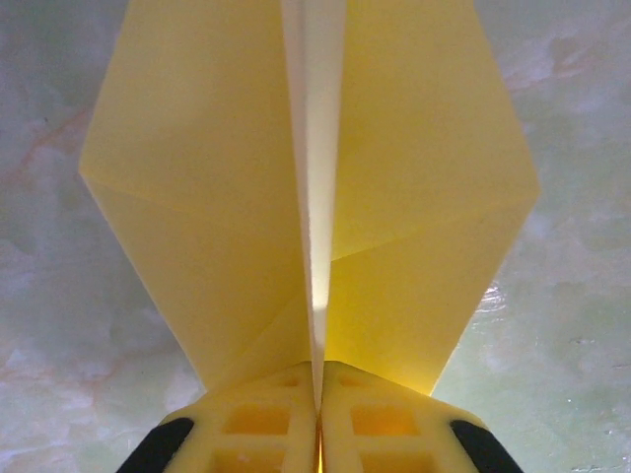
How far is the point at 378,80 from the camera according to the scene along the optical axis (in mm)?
83

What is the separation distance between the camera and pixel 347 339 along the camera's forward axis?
0.093 m

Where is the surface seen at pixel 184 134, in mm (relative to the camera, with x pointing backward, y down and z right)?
(-85, -22, -29)

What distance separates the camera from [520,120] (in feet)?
0.315

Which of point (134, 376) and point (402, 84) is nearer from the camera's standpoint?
point (402, 84)

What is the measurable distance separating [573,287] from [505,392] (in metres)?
0.037

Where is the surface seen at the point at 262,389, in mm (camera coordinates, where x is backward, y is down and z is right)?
(-75, 30, -10)

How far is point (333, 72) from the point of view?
0.080 metres

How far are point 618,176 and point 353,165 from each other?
0.073m

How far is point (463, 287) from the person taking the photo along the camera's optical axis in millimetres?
99

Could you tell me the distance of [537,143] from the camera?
9.8 cm

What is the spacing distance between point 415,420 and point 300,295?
3.7 centimetres

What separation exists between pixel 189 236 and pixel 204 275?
10 millimetres

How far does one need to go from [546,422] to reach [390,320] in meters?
0.070

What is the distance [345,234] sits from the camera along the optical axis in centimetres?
8.6

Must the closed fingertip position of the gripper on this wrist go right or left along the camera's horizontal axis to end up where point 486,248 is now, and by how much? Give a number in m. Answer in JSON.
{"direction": "right", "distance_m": 0.043}

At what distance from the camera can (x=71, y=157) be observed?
3.65 inches

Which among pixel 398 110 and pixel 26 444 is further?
pixel 26 444

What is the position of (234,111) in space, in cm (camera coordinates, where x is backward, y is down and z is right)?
(-8.3, -2.7, -1.8)

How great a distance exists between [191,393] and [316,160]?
0.077 m

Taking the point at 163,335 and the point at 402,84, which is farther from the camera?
the point at 163,335

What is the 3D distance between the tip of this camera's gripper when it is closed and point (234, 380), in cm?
2.3

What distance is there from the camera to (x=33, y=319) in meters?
0.103

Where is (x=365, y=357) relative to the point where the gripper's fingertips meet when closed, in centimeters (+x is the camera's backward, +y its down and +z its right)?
(-0.1, 0.0, 1.1)

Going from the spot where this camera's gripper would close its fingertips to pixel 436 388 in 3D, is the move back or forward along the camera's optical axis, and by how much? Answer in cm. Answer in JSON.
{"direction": "forward", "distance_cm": 1.9}
